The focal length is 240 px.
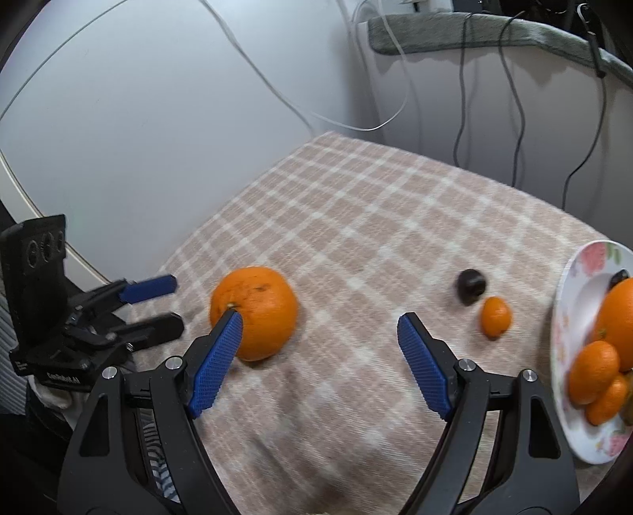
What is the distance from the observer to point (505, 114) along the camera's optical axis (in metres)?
0.264

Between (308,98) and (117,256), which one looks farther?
(308,98)

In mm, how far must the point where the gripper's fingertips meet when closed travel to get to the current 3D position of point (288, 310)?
44

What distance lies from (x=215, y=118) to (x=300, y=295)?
27.9cm

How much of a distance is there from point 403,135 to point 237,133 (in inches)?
14.04

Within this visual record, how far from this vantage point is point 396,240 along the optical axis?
213 millimetres

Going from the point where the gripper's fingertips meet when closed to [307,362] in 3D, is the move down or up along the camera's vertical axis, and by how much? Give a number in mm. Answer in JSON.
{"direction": "down", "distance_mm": 47}

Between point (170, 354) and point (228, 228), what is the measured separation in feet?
0.584

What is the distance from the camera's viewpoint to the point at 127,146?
227mm

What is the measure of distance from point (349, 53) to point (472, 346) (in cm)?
52.0

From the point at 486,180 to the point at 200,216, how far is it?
15.59 inches

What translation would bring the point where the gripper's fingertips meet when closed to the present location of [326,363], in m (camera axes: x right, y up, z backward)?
(0.005, -0.046, -0.034)

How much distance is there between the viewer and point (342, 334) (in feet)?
0.575

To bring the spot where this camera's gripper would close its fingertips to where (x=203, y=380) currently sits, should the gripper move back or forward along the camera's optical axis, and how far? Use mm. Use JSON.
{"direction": "back", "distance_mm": 62}

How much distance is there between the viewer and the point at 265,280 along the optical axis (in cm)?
17.0

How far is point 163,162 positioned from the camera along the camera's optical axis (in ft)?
0.896

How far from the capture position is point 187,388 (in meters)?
0.062

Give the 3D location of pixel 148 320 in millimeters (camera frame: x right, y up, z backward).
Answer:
(-102, -42, -116)

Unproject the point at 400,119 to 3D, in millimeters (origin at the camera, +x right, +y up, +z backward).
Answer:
(178, 281, -451)

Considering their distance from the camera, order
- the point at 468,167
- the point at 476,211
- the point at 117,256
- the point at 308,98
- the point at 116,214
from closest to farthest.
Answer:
the point at 476,211 → the point at 116,214 → the point at 117,256 → the point at 308,98 → the point at 468,167

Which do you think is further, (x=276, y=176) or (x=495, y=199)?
(x=276, y=176)

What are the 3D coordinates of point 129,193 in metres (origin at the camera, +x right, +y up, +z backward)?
(-0.262, 0.078, -0.256)

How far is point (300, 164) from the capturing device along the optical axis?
356mm

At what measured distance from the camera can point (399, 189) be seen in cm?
25.5

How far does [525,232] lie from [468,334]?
11.8 centimetres

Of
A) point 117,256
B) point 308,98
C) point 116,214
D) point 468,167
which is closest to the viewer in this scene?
point 116,214

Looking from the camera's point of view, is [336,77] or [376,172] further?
[336,77]
